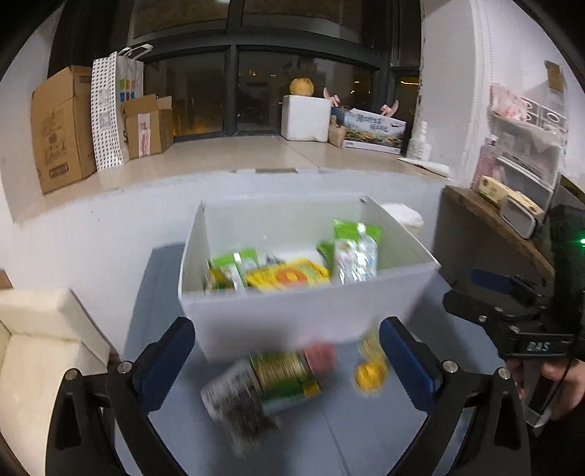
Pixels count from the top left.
between the surface at [352, 156] and the surface at [261, 211] which is further from camera
A) the surface at [261, 211]
B) the surface at [352, 156]

B

Measured from the camera, is the surface at [280, 237] farther than the surface at [300, 316]?
A) No
B) Yes

B

What distance separates the surface at [340, 419] from the camera?
A) 3.5 inches
B) 16.7 inches
C) 7.6 inches

C

Estimate the distance from the camera to the surface at [210, 359].
A) 9.4 inches
B) 4.8 inches

A

In three-dimensional space, how far apart are the surface at [300, 316] and the surface at [340, 419]?
A) 13.6 inches
B) 3.2 inches
C) 5.2 inches
D) 8.4 inches

C

Could you estimate how far the surface at [268, 435] is from the camera?
A) 4.0 inches
B) 6.9 inches

B

Roughly how far is the surface at [280, 237] from the surface at [210, 359] in the actual scene?
A) 9.3 inches
B) 6.2 inches

A

The surface at [268, 435] from the surface at [261, 211], distance?
A) 6.2 inches
B) 12.5 inches

B

